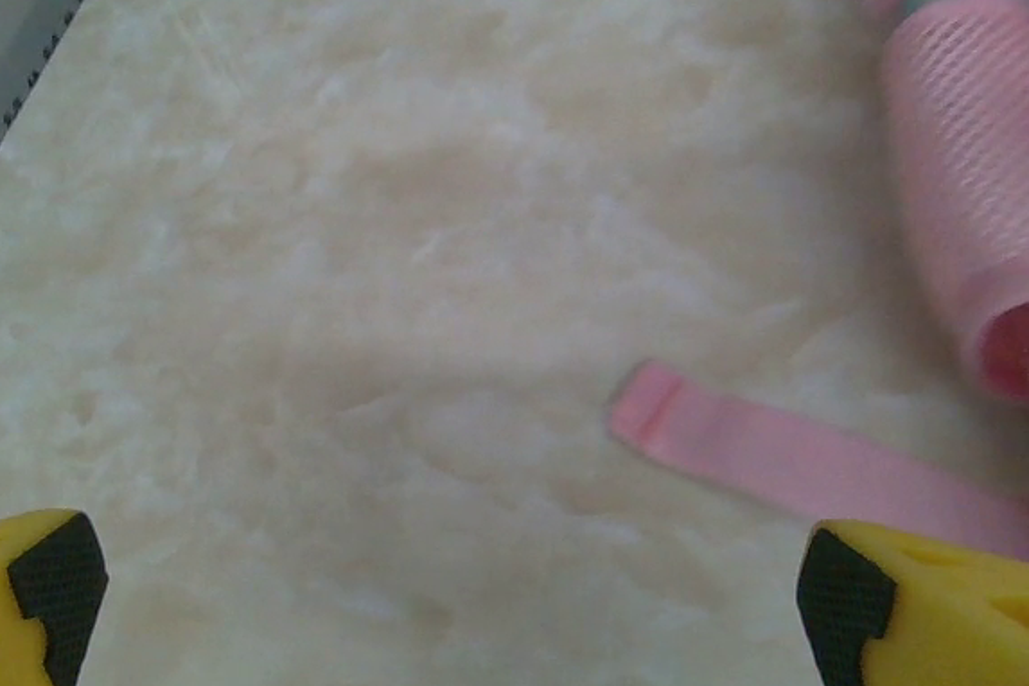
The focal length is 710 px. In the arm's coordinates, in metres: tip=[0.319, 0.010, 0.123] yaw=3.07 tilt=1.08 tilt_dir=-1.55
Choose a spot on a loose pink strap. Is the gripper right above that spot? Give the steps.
Loose pink strap: at (816, 458)
Spot straight below the gripper: (518, 667)
Offset right in the picture ≈ 0.083 m
Offset up in the picture ≈ 0.047 m
Picture right, in the arm's axes = (cos(yaw), sin(yaw)) = (cos(3.07), sin(3.07)) = (-0.997, 0.072)
Picture up, in the arm's axes = (-sin(yaw), cos(yaw)) = (-0.072, -0.997)
Move = offset right × picture right + offset up × picture up = 0.083 × (-0.997, 0.072) + 0.047 × (-0.072, -0.997) = (-0.086, -0.041) m
Goal = tip + move = (0.319, 0.010) + (-0.086, -0.041) = (0.233, -0.031) m
Distance to move = √((-0.086)² + (-0.041)²) = 0.095 m
Lined up (within 0.02 m)? 0.095 ≥ 0.02, so no
